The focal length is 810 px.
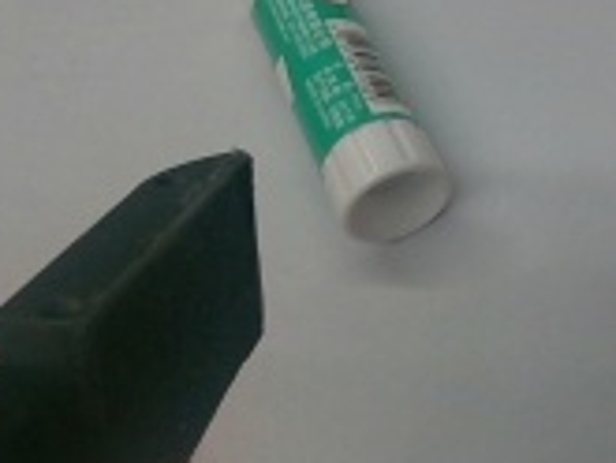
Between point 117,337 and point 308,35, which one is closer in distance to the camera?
point 117,337

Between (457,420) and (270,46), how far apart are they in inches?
3.92

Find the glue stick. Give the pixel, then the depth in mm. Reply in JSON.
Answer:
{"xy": [330, 72], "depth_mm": 184}

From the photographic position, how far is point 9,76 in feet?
0.889

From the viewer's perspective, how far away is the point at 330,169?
17.6cm

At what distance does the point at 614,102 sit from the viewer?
177 mm

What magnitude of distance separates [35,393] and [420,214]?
0.118 metres

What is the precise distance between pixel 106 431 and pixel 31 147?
0.194 m

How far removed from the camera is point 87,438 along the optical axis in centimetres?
7.1

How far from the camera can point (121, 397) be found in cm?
7.3

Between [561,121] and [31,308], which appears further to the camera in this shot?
[561,121]

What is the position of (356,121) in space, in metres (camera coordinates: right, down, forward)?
(0.011, -0.024, 0.174)

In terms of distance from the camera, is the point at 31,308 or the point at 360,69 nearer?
the point at 31,308

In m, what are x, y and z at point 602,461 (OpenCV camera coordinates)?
(0.054, 0.043, 0.147)

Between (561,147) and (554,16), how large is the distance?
0.040m

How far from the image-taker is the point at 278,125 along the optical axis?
0.712 feet

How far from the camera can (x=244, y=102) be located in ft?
0.741

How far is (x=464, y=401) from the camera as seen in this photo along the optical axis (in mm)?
163
